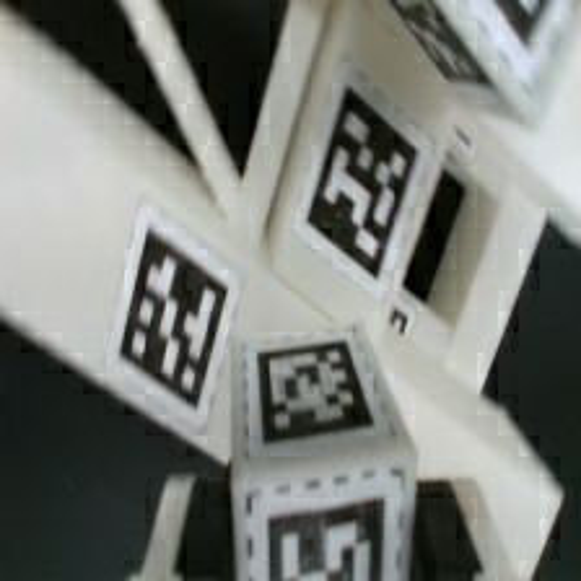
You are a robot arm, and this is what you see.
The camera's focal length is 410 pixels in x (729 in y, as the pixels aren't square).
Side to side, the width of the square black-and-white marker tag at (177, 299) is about 2.5 centimeters.
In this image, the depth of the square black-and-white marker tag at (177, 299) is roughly 9.8 centimeters.
